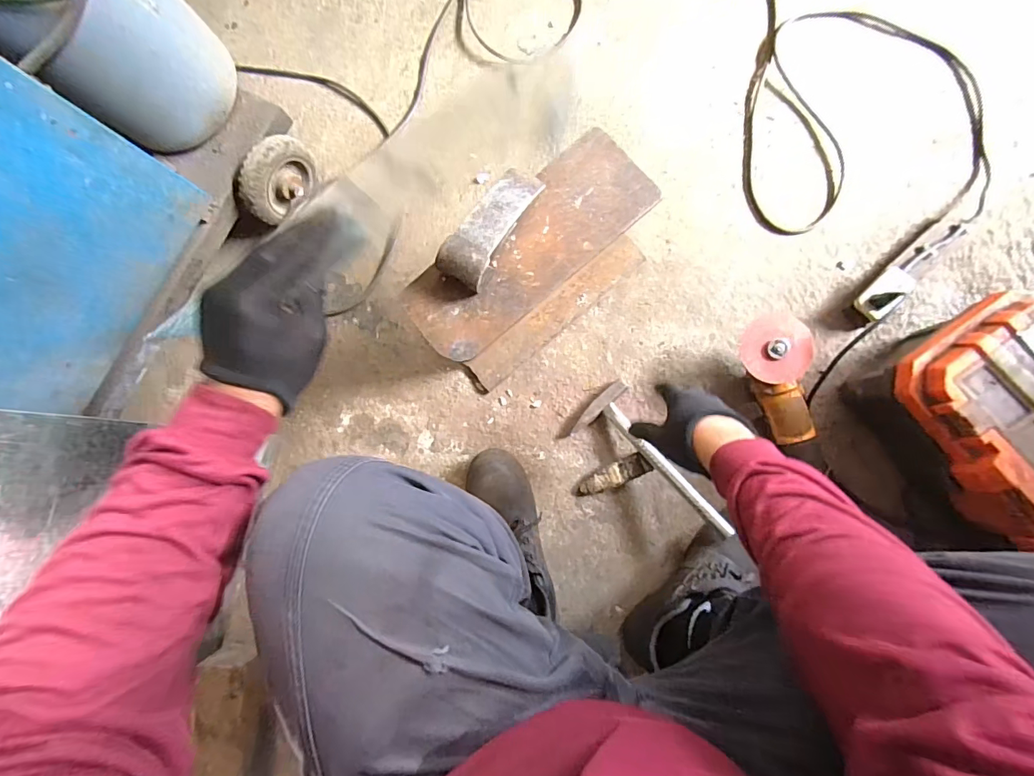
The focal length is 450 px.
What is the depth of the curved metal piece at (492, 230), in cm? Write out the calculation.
Opposite edges: (521, 172), (452, 278)
True size across the view ≈ 14.4 cm
Apparent size = √((521 - 452)² + (278 - 172)²) = 126 px
Depth = focal length · true size / apparent size = 450 · 14.4 / 126 = 51.4 cm
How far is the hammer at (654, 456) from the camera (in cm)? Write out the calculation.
Opposite edges: (609, 383), (725, 536)
True size across the view ≈ 30.0 cm
Apparent size = √((725 - 609)² + (536 - 383)²) = 192 px
Depth = focal length · true size / apparent size = 450 · 30.0 / 192 = 70.3 cm
